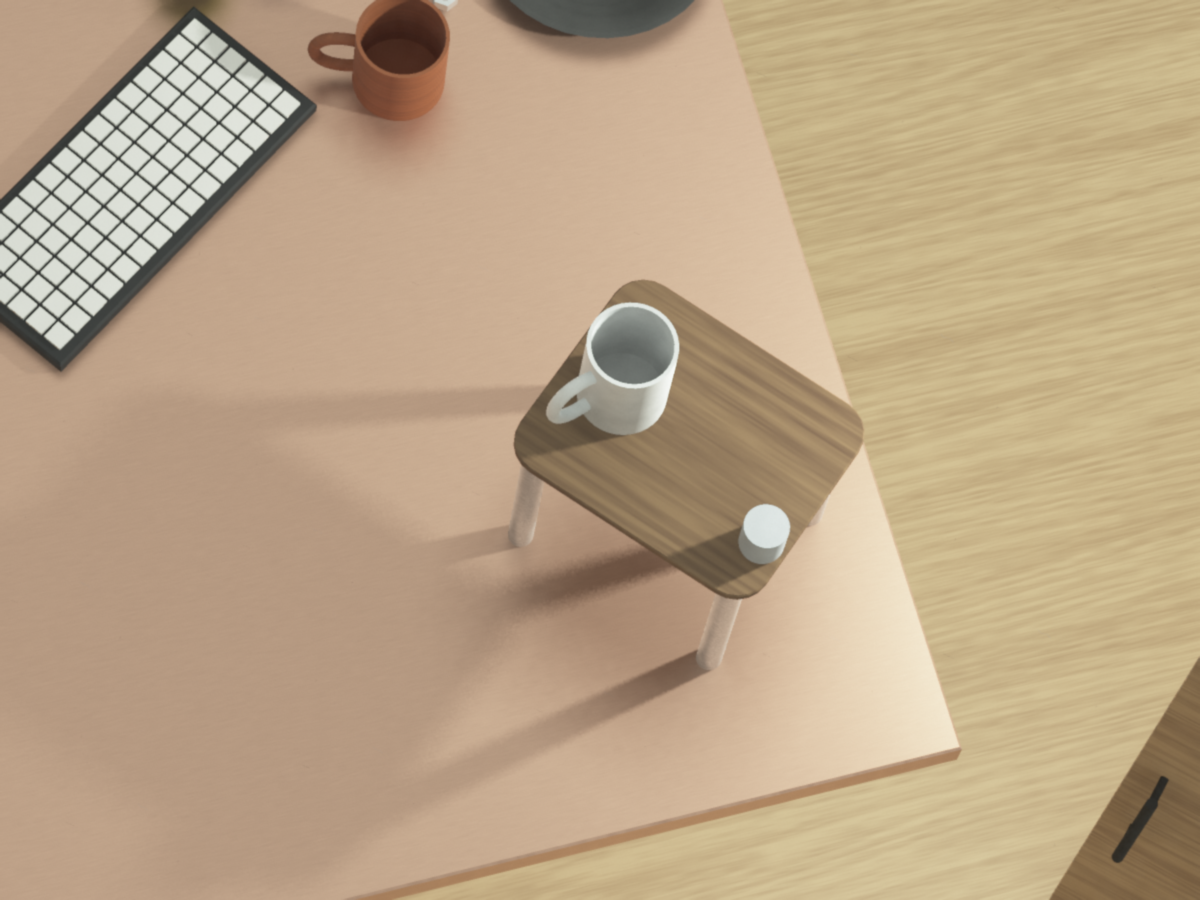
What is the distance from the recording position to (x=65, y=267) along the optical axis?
12.079 ft

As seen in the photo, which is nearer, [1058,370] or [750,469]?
[750,469]

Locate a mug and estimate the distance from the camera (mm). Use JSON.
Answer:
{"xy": [622, 371], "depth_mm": 3501}

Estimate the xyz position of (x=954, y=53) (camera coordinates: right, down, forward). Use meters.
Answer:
(0.362, -0.405, 4.846)

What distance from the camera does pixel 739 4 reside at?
484.6 centimetres

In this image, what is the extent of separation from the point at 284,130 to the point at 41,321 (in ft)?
0.824

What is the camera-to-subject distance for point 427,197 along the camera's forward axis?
3.748 metres

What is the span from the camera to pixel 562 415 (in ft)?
11.318

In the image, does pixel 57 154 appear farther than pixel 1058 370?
No

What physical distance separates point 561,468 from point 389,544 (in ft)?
0.723

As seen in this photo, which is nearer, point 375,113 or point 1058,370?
point 375,113

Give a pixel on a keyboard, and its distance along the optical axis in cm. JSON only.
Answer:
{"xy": [137, 183], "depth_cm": 371.3}

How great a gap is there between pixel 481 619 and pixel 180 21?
0.550 metres

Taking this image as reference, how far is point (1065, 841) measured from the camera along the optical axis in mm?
4546

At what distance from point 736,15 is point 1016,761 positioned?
83.4 centimetres

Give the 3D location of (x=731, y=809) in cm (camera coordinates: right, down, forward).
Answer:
(10.0, 27.3, 359.5)

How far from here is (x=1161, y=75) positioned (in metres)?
4.857

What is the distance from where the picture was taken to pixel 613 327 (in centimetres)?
345.7

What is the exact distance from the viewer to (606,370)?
3500 millimetres
